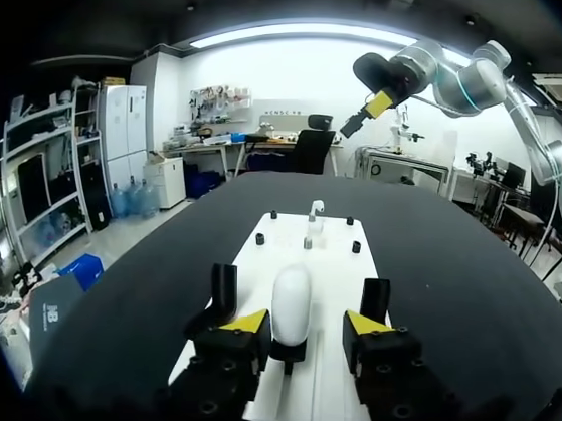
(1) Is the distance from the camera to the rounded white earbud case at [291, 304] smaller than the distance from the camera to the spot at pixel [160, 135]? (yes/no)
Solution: yes
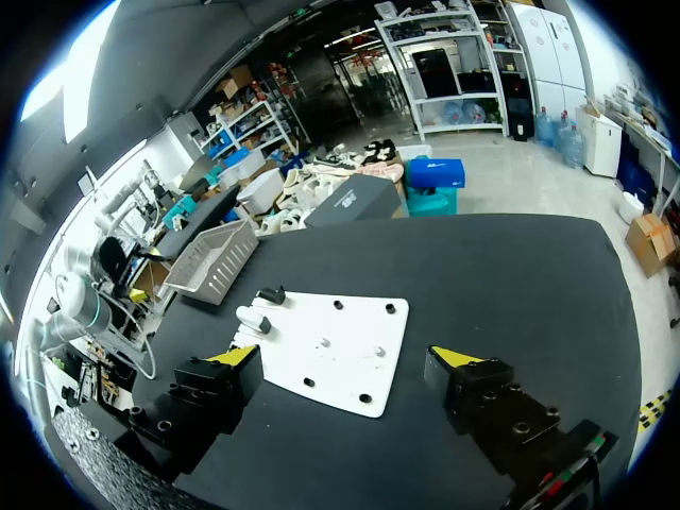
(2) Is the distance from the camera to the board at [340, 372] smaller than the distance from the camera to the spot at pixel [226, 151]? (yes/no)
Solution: yes
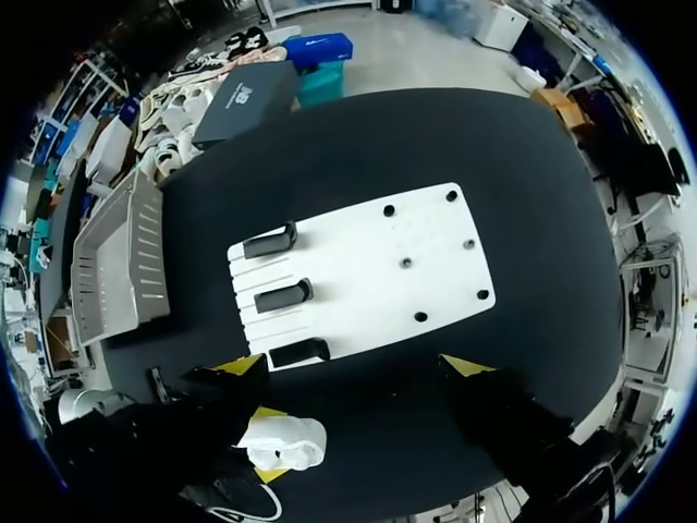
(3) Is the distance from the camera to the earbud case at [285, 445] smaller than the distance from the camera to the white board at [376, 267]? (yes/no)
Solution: yes
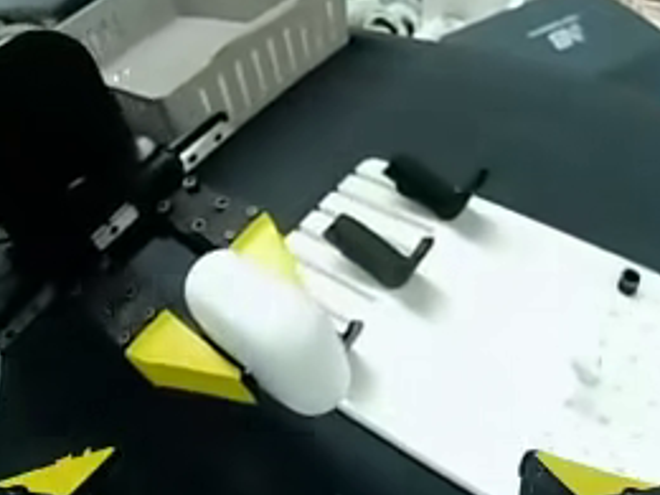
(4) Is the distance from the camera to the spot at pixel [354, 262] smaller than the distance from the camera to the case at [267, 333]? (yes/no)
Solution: no
